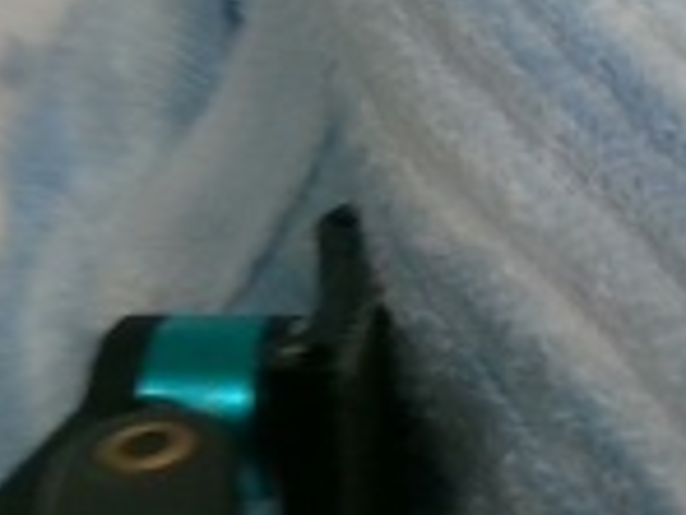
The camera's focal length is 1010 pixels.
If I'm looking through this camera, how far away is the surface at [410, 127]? approx. 2.9 inches
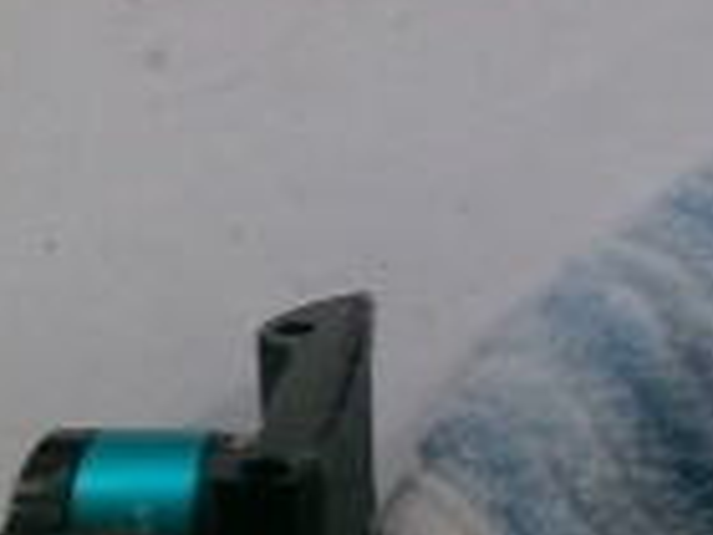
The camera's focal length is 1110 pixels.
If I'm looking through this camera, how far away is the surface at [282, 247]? approx. 5.1 inches
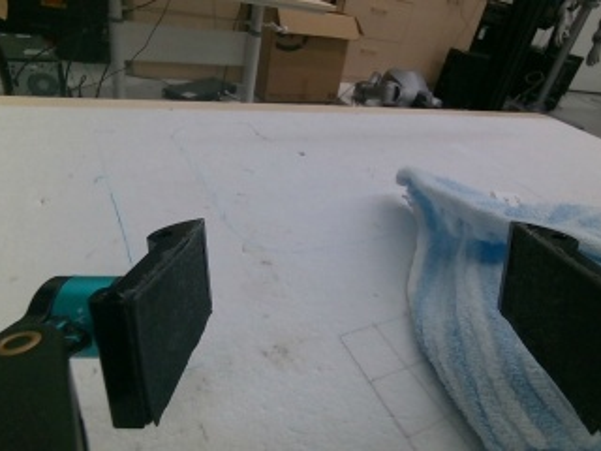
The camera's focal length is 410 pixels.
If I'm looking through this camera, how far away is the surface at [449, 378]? approx. 6.6 inches
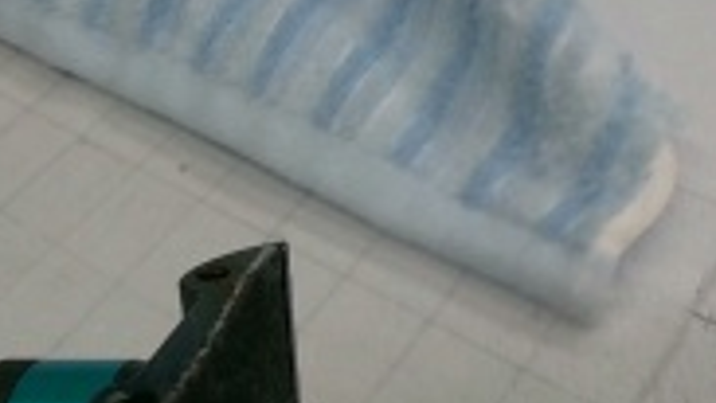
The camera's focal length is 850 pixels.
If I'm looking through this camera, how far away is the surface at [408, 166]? approx. 6.9 inches
